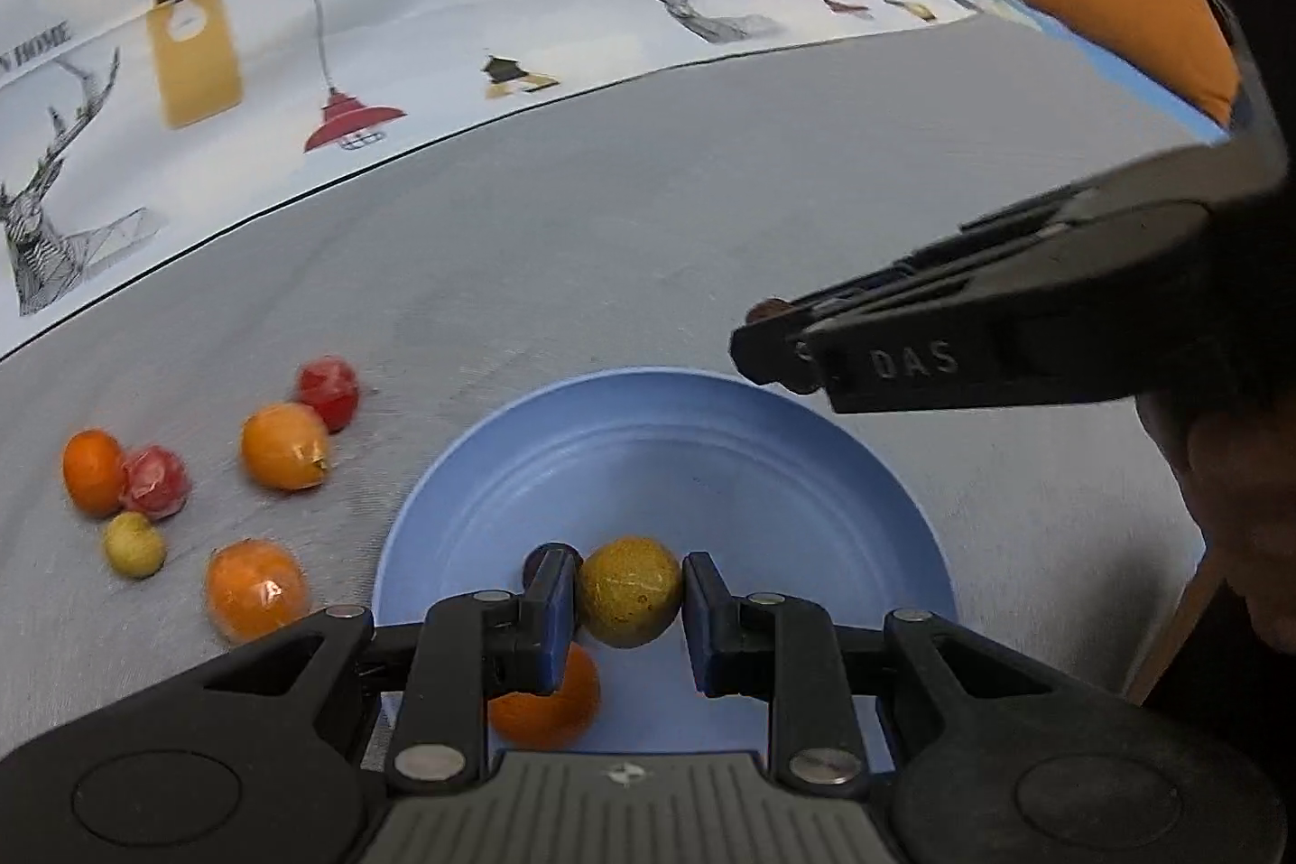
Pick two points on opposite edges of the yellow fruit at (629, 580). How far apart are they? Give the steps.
Real size ~ 2.4 cm
Edges: (629, 536), (629, 647)
Apparent size = 647 - 536 = 111 px
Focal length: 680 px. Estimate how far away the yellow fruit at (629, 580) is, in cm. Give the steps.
Distance from the camera = focal length * real size / apparent size = 680 * 2.4 / 111 = 14.7 cm
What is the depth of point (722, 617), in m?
0.11
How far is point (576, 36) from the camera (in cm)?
55.1
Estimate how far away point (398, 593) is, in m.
0.21
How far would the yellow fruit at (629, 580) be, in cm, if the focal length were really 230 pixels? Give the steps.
Distance from the camera = focal length * real size / apparent size = 230 * 2.4 / 111 = 5.0 cm
